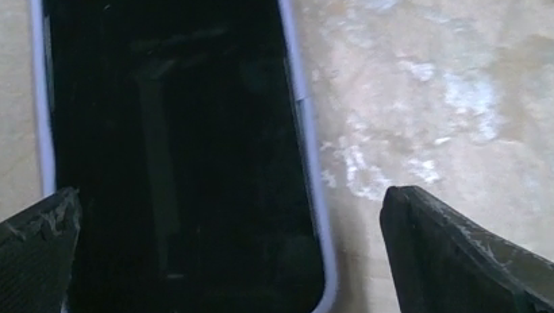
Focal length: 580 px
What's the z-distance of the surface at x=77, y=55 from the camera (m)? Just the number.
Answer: 0.167
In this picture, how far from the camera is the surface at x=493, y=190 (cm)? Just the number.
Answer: 17.9
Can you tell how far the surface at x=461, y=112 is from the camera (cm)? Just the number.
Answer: 18.2
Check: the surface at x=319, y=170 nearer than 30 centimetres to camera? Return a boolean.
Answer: true
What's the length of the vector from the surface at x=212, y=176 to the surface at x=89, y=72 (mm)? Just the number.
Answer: 47
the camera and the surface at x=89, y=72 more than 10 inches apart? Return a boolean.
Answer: false
